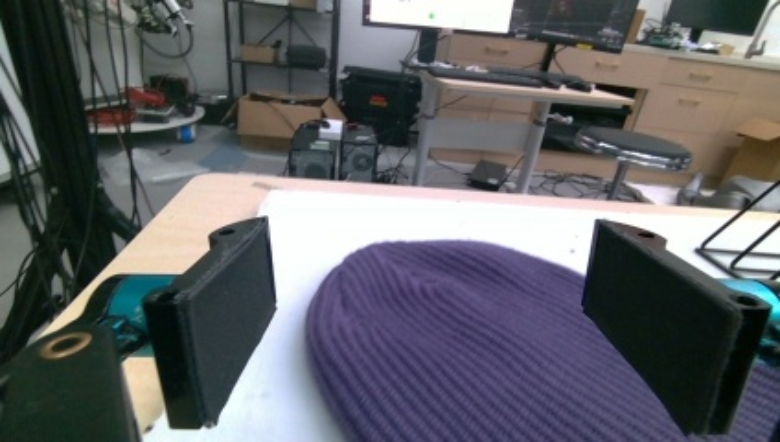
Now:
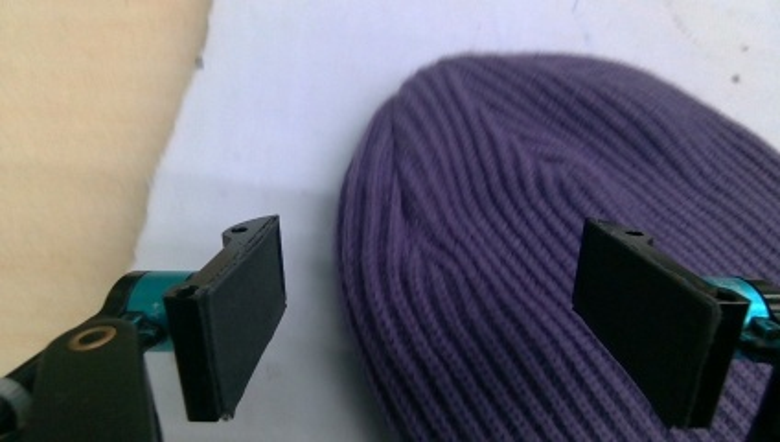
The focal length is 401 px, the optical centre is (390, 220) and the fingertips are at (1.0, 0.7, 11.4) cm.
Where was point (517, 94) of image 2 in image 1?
[410, 255]
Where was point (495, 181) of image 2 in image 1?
[396, 291]
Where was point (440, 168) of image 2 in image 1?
[364, 286]
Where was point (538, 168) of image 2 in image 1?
[421, 285]
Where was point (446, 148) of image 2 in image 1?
[367, 277]
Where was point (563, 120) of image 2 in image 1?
[439, 265]
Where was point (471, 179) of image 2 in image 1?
[382, 290]
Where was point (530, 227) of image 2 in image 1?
[418, 312]
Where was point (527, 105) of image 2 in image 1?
[416, 260]
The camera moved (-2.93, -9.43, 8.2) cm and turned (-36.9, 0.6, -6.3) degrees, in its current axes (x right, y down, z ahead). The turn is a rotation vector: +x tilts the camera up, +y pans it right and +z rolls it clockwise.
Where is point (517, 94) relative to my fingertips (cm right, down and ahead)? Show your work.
Same point in image 1: (410, 255)
Lens distortion: small
With the camera's turn undone = (410, 255) rotated by (36.9, -0.6, 6.3) degrees = (420, -27)
Disparity in y = -27 − 94 = -121 px
Pixels from centre = -27 − 220 = -247 px
Depth = (focal length × move down − pixels from centre × move ahead) / disparity = (401 × (-9.43) − (-247) × 8.2) / (-121) = (-3781.43 − (-2025.4)) / (-121) = -1756.03 / (-121) = 14.5 cm
Right of the camera = (x − centre x) × depth / focal length = (517 − 390) × 14.5 / 401 = 4.6 cm
Down from the camera = (y − centre y) × depth / focal length = (94 − 220) × 14.5 / 401 = -4.6 cm
From the fingertips = (right, down, depth) − fingertips = (4.6, -4.6, 14.5) − (1.0, 0.7, 11.4) = (3.6, -5.3, 3.1) cm
Between the fingers? no
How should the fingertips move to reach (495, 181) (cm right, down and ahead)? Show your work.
Same point in image 1: (396, 291)
Lens distortion: small
With the camera's turn undone = (396, 291) rotated by (36.9, -0.6, 6.3) degrees = (399, 18)
Disparity in y = 18 − 181 = -163 px
Pixels from centre = 18 − 220 = -202 px
Depth = (focal length × move down − pixels from centre × move ahead) / disparity = (401 × (-9.43) − (-202) × 8.2) / (-163) = (-3781.43 − (-1656.4)) / (-163) = -2125.03 / (-163) = 13.0 cm
Right of the camera = (x − centre x) × depth / focal length = (495 − 390) × 13.0 / 401 = 3.4 cm
Down from the camera = (y − centre y) × depth / focal length = (181 − 220) × 13.0 / 401 = -1.3 cm
From the fingertips = (right, down, depth) − fingertips = (3.4, -1.3, 13.0) − (1.0, 0.7, 11.4) = (2.4, -2.0, 1.6) cm
Between the fingers? no
